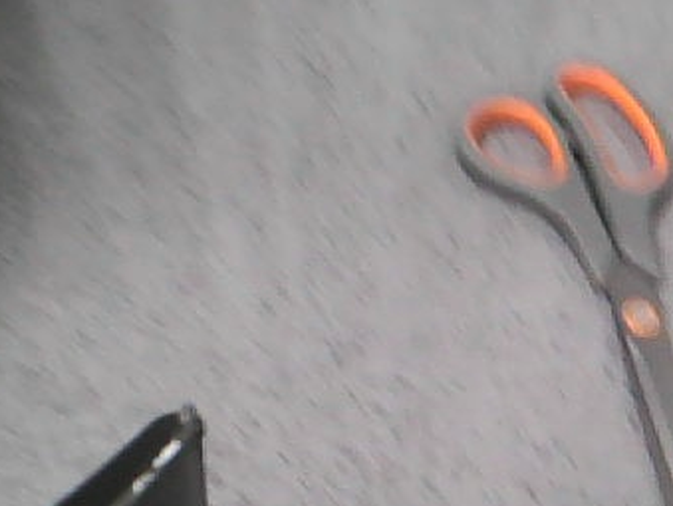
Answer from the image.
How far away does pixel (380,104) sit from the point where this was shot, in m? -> 0.375
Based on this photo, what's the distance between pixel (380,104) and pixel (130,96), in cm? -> 9.4
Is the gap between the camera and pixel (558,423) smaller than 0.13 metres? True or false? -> false
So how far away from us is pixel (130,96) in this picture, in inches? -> 15.0
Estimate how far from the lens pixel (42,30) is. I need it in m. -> 0.403
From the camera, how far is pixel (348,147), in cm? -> 36.1
